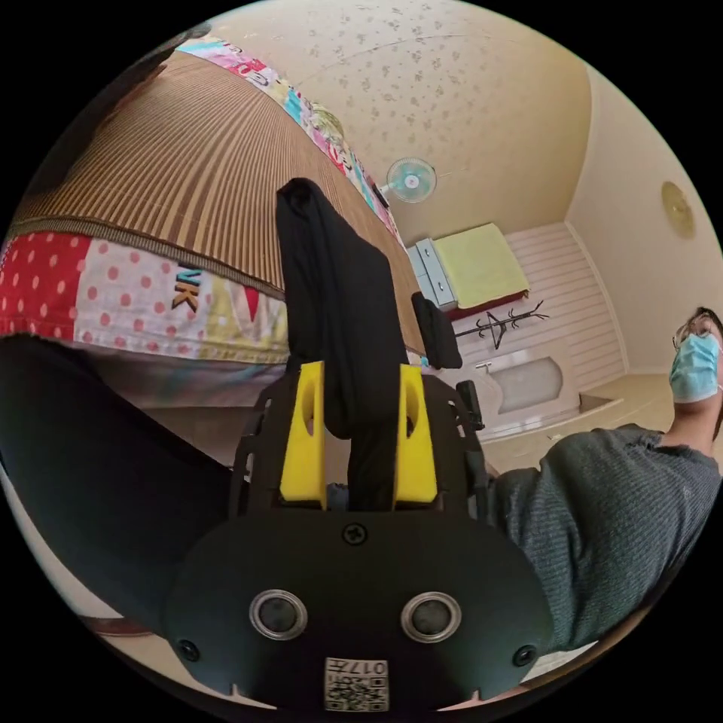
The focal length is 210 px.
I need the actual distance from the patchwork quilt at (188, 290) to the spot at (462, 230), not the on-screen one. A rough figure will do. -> about 3.1 meters
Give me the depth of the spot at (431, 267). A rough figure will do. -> about 2.3 meters
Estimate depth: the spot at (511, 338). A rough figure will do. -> about 2.4 meters
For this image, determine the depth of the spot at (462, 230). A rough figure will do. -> about 2.2 meters
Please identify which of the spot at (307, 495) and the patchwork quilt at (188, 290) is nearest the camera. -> the spot at (307, 495)
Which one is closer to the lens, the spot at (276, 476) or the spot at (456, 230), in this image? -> the spot at (276, 476)
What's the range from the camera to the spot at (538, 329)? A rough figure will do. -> about 2.2 meters
